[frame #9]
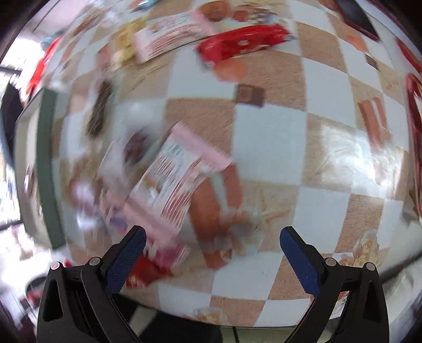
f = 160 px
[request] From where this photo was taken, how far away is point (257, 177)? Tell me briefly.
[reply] Approximately 0.139m.
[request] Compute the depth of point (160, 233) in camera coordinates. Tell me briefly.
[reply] That's 0.143m.
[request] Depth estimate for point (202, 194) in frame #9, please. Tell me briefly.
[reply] It's roughly 0.147m from the lens.
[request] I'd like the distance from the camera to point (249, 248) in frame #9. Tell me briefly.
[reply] Looks like 0.147m.
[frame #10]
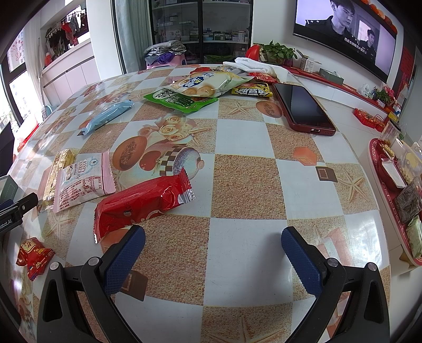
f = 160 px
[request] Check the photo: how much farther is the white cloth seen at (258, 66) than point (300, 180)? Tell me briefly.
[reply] About 0.145m.
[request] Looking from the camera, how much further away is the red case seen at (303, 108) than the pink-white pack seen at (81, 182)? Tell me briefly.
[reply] Something like 0.083m.
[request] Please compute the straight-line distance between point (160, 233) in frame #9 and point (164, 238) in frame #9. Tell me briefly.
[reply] About 0.006m, straight-line.
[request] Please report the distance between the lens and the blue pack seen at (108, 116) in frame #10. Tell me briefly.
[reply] 0.198m, roughly.
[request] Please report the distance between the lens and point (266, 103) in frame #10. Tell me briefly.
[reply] Roughly 0.228m from the viewpoint.
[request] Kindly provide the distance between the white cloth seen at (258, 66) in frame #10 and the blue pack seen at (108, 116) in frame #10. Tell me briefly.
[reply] Roughly 0.314m in a straight line.
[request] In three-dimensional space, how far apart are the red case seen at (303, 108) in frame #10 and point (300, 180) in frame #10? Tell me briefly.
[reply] They're about 0.135m apart.
